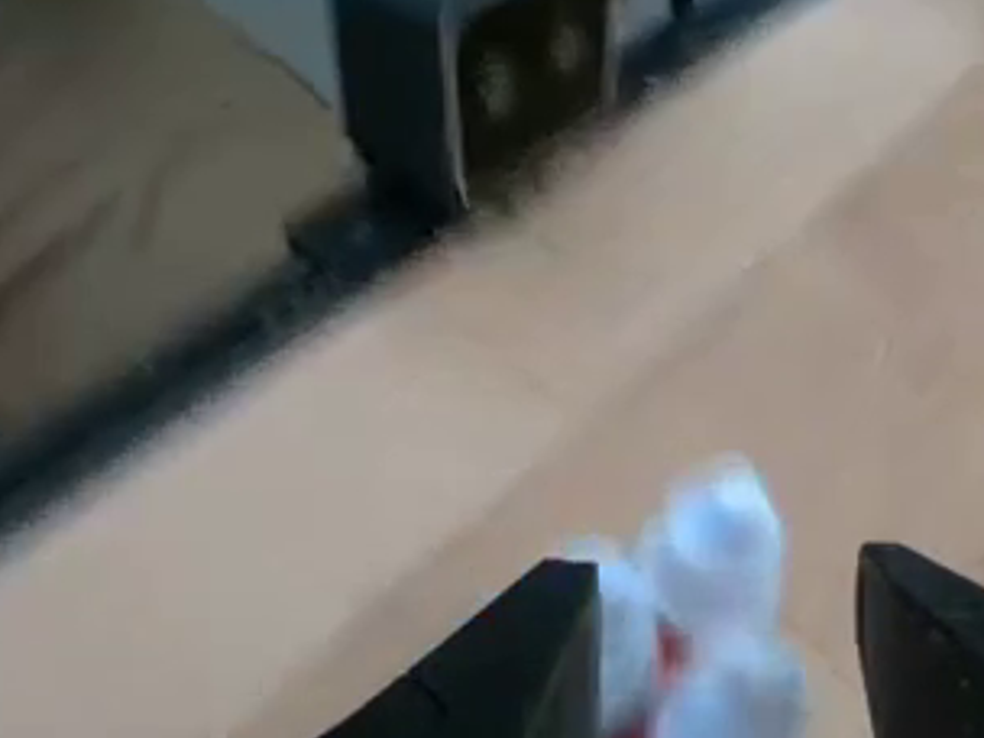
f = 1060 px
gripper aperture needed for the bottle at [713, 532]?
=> about 0.6 in
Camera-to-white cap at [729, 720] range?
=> about 4.5 in
